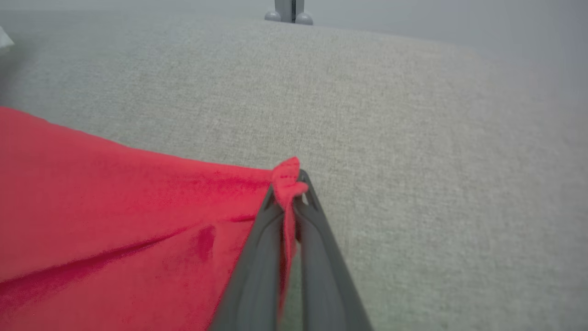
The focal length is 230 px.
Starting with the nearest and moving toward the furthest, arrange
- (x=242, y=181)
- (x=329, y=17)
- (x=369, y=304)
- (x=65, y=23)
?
1. (x=369, y=304)
2. (x=242, y=181)
3. (x=65, y=23)
4. (x=329, y=17)

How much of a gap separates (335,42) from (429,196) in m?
0.16

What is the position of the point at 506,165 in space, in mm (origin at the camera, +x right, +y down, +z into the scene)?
(133, 2, 134)

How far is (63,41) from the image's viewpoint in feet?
0.69

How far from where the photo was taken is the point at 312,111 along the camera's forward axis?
153 millimetres

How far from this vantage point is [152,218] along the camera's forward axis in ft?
0.37

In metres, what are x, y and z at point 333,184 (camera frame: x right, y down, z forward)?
(0.023, 0.012, 0.124)

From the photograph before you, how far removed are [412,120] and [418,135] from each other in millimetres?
14

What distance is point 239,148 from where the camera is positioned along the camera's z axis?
0.14 metres

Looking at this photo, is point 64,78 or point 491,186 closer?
point 491,186

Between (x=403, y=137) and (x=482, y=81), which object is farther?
(x=482, y=81)

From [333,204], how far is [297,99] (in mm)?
82

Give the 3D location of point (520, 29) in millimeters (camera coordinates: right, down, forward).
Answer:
(430, -252, 395)

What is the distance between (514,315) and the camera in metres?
0.09

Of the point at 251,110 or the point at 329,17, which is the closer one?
the point at 251,110

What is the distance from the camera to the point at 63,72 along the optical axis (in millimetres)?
180

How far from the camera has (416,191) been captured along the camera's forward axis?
0.12m

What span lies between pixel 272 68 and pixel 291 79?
0.071 ft

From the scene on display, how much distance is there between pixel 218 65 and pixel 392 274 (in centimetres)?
18.8

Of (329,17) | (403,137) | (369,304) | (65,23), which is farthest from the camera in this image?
(329,17)

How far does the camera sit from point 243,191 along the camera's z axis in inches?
4.68

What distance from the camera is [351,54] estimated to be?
197 mm

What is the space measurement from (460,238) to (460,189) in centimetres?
2.9
